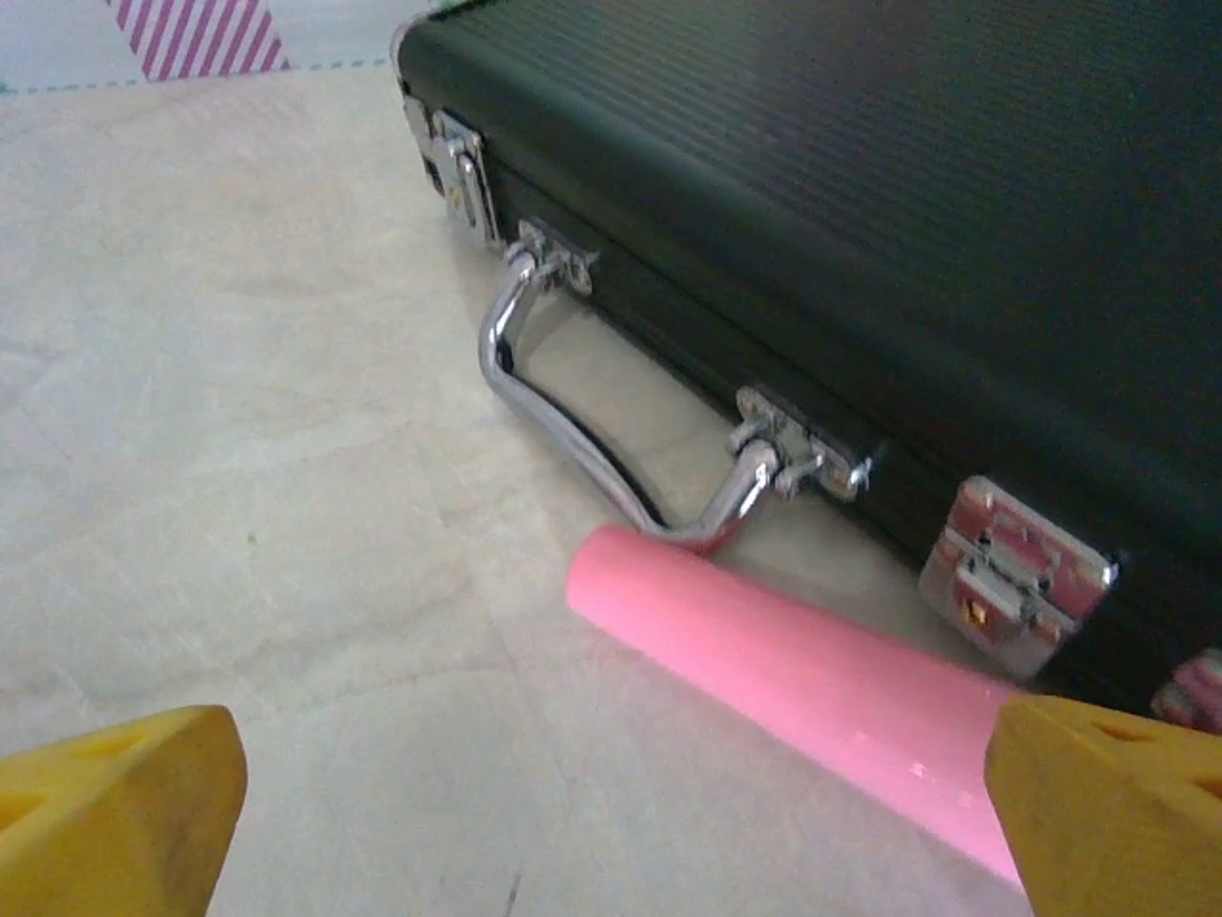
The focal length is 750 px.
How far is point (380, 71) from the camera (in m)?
0.383
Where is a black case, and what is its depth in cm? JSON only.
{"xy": [860, 191], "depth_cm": 16.1}
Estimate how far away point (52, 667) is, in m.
0.180
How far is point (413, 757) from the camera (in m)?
0.158
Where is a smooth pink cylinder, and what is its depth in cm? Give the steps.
Location: (764, 660)
Endpoints: (786, 741), (858, 626)
Apparent size = √((858 - 786)² + (741 - 626)²) = 136 px
Actual size ≈ 2.5 cm
Depth = focal length · actual size / apparent size = 750 · 2.5 / 136 = 13.8 cm
